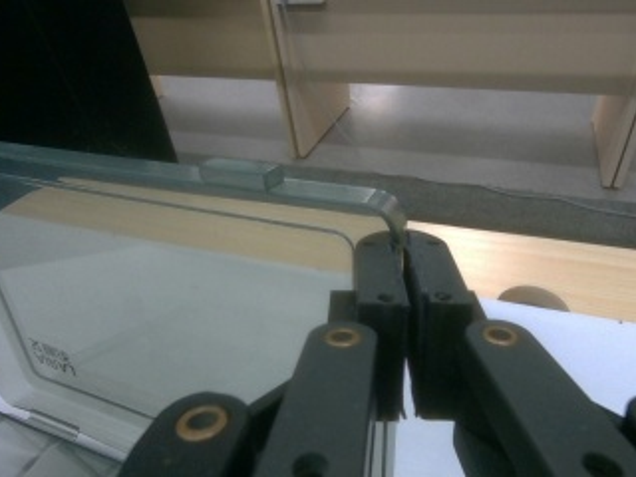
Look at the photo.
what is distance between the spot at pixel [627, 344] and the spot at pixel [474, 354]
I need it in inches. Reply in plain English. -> approx 9.3 in
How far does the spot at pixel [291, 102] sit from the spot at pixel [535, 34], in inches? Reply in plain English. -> About 34.4 in, straight-line.
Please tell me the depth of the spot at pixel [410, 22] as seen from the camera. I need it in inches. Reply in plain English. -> 53.0 in or so.
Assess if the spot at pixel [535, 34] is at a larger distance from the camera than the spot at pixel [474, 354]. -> yes
